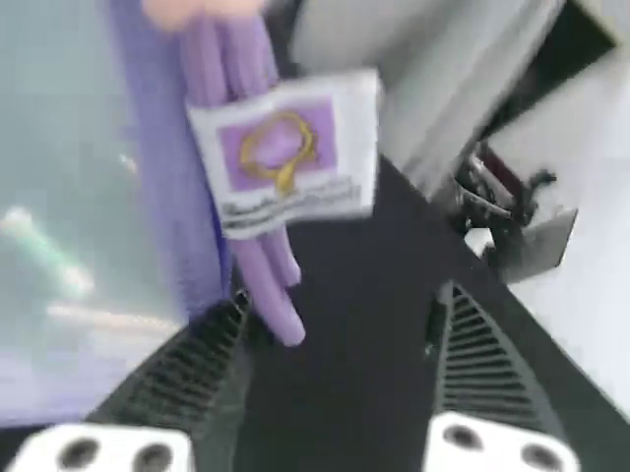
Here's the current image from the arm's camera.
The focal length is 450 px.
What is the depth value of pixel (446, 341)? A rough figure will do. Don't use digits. eleven centimetres
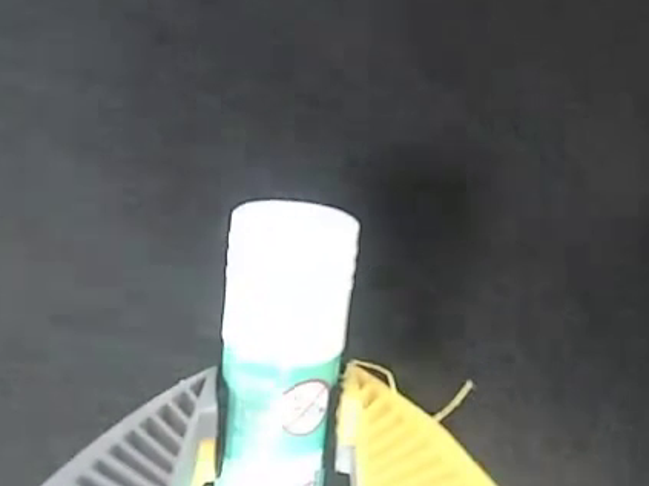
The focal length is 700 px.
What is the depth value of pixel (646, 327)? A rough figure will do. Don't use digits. fourteen centimetres
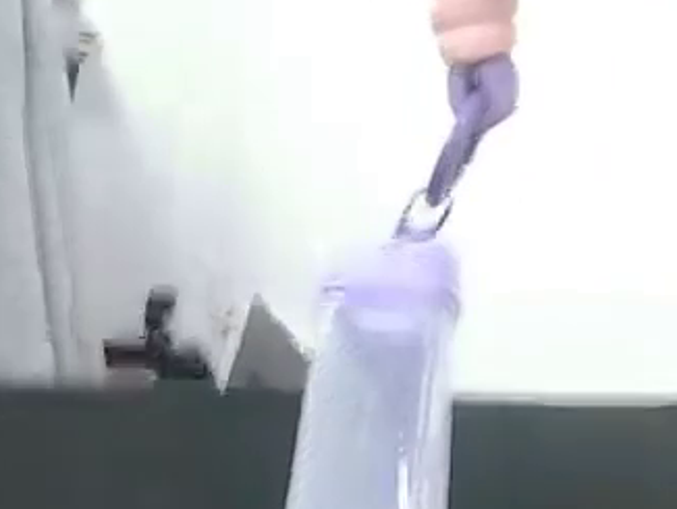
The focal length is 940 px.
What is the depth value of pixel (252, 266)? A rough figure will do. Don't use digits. one hundred sixty-four centimetres
